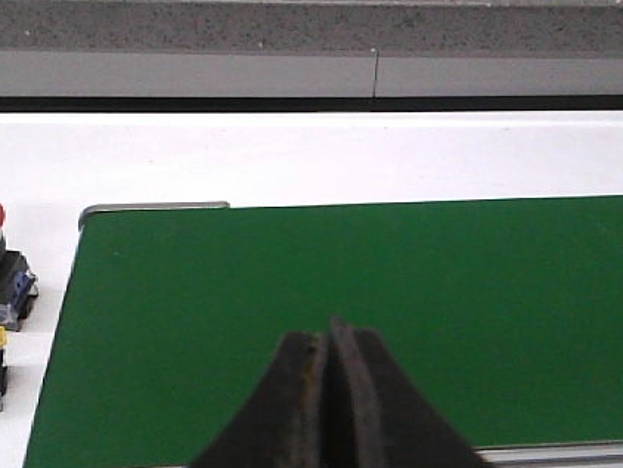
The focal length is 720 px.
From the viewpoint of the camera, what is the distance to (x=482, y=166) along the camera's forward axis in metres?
0.530

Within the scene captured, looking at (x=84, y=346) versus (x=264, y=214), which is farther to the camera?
(x=264, y=214)

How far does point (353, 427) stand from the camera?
0.089m

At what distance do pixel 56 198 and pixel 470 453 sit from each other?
46.5 cm

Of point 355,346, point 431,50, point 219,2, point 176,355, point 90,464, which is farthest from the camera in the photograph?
point 431,50

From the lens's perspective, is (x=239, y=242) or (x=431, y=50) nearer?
(x=239, y=242)

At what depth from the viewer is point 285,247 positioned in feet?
1.233

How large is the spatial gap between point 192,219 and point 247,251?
0.038 metres

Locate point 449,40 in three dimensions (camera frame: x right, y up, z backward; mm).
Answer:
(102, 143, -530)

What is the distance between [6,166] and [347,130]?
250mm

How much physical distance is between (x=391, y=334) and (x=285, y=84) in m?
0.287

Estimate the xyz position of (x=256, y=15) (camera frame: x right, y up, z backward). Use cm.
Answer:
(-3.9, 15.6, -51.3)

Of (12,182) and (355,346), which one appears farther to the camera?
(12,182)

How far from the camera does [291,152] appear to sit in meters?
0.538

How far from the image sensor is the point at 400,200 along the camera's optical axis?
50.3 centimetres

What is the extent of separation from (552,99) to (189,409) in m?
0.414

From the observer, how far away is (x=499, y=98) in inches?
22.96

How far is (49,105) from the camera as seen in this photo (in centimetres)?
57.5

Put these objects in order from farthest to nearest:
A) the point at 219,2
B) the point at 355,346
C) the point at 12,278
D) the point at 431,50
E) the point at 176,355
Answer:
the point at 431,50, the point at 219,2, the point at 12,278, the point at 176,355, the point at 355,346

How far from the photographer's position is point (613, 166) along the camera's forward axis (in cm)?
53.2

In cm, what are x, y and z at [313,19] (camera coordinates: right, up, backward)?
(0.2, 15.4, -51.6)

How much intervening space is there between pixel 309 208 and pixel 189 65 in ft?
0.695

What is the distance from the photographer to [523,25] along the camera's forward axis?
52.2cm
